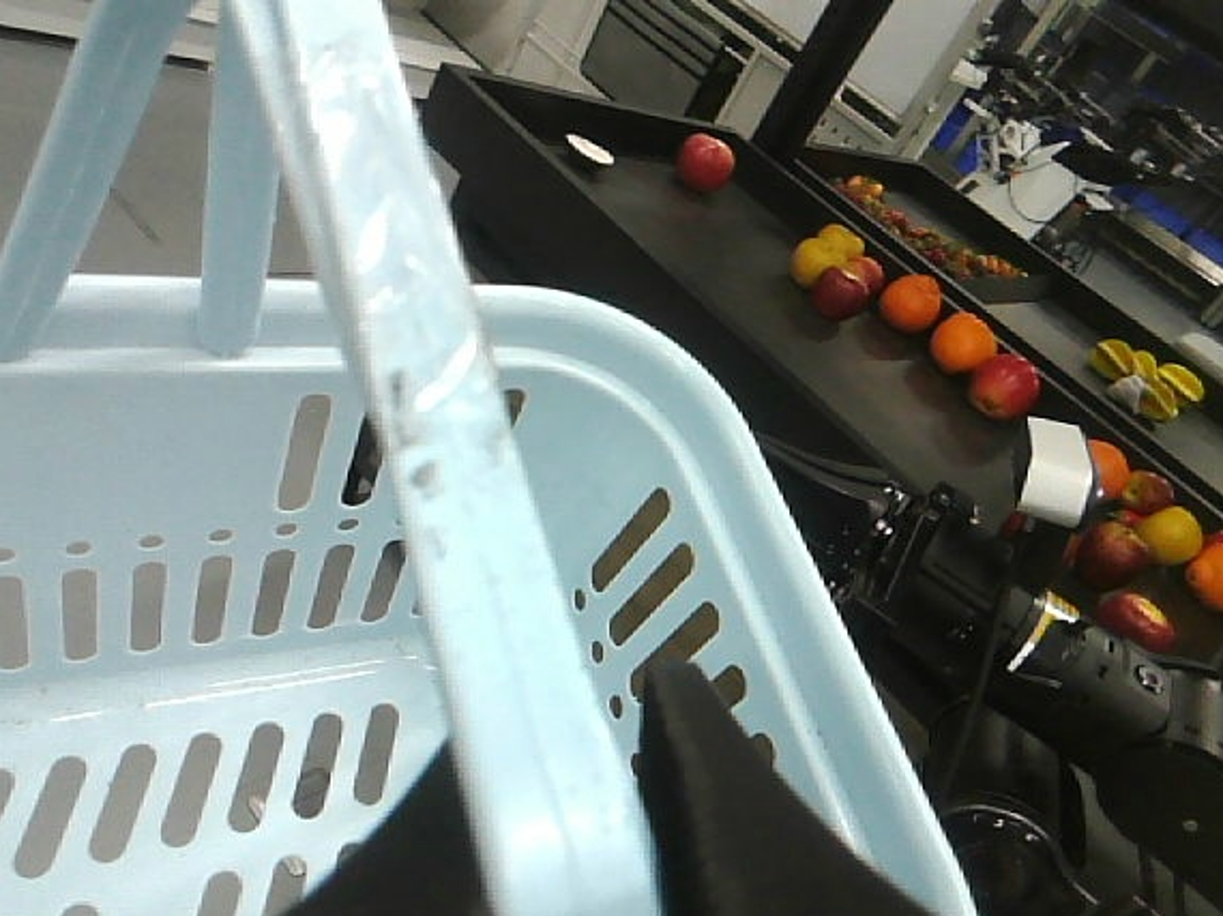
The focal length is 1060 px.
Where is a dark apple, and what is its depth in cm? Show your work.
Position in the image: (1005, 385)
Edge pixels: (1004, 355), (1004, 419)
Apparent span = 419 - 355 = 64 px
Physical span: about 9.3 cm
Distance from the camera = focal length * physical span / apparent span = 1060 * 9.3 / 64 = 154.0 cm
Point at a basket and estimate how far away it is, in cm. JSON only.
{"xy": [213, 633], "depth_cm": 30.7}
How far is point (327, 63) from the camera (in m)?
0.109
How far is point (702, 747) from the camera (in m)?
0.096
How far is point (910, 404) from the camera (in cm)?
144.2
